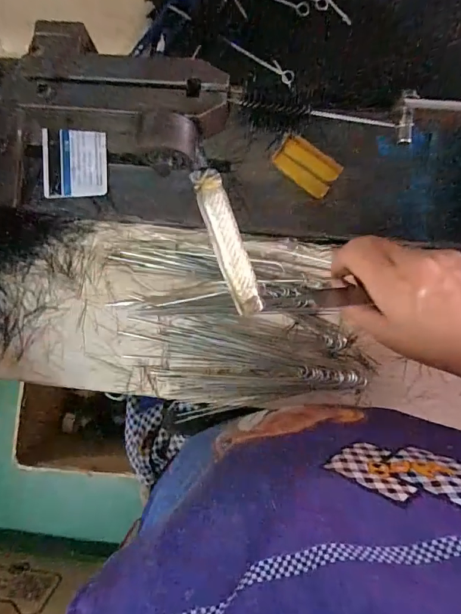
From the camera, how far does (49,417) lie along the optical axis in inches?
36.89

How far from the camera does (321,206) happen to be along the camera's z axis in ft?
1.18

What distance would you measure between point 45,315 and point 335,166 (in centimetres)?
29.5

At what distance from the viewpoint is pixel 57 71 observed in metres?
0.23

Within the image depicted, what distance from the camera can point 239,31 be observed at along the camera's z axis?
0.36 meters

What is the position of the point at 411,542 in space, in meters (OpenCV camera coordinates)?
(0.077, 0.100, 0.177)

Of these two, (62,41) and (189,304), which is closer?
(62,41)

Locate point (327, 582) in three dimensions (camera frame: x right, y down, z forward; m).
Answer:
(0.038, 0.109, 0.165)

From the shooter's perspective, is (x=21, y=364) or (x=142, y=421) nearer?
(x=21, y=364)

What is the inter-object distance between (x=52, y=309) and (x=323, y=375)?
26.2 cm

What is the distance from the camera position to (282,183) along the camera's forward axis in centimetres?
35.2

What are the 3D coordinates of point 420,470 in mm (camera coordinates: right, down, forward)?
(99, 85, 218)

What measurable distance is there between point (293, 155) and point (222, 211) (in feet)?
0.40

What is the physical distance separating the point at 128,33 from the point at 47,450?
84.7cm

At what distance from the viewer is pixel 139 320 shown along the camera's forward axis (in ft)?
1.29

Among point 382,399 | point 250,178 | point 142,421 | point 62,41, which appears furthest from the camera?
point 142,421

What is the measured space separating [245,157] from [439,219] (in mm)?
166

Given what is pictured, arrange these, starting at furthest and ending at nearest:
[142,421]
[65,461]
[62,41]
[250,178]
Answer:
[65,461] → [142,421] → [250,178] → [62,41]

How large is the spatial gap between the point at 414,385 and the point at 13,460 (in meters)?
0.74

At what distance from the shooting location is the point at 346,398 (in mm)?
386

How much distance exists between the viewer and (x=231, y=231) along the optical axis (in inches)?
9.98

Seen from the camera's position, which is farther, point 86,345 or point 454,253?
point 86,345

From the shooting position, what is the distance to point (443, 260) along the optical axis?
286mm
